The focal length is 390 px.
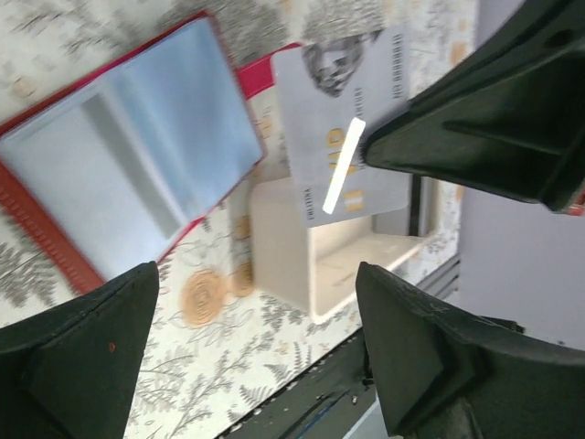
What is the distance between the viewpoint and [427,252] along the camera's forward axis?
2.083ft

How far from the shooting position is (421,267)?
62.2 centimetres

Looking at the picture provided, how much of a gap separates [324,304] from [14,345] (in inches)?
8.95

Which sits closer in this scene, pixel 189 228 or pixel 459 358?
pixel 459 358

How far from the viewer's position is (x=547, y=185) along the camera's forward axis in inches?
6.78

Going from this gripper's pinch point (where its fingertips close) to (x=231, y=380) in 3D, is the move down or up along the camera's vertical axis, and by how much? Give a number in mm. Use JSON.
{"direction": "down", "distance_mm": 102}

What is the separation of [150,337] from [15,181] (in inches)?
4.69

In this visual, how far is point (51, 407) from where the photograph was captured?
0.227 ft

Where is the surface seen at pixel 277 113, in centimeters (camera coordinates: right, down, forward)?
(-1.2, -8.1, 30.2)

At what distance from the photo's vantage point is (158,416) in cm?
24.3

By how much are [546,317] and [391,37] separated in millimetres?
758

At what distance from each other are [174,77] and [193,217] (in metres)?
0.081

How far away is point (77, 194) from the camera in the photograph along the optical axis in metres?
0.178

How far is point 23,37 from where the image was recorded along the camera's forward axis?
0.160m

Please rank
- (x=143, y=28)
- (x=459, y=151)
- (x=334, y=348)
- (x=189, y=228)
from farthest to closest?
(x=334, y=348)
(x=189, y=228)
(x=143, y=28)
(x=459, y=151)

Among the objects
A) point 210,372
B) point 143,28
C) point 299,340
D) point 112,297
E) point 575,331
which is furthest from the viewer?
point 575,331

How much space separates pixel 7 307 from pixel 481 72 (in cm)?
22.5

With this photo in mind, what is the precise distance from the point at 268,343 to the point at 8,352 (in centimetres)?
28.1

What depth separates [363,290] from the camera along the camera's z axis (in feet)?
0.465

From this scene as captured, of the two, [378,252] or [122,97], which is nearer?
[122,97]

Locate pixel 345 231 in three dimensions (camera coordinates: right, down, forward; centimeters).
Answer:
(5.4, 1.3, 40.5)

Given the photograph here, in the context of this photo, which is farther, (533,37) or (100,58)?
(100,58)

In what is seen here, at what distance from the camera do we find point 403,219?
17.44 inches

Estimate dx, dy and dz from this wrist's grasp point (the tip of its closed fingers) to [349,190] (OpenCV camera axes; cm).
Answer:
(3.9, -3.4, 3.8)

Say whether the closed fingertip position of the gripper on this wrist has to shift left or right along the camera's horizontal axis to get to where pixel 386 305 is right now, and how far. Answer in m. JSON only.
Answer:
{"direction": "right", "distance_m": 0.040}

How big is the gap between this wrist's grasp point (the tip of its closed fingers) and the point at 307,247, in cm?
10.0

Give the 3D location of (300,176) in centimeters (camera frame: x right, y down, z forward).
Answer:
(0.3, -1.9, 17.8)
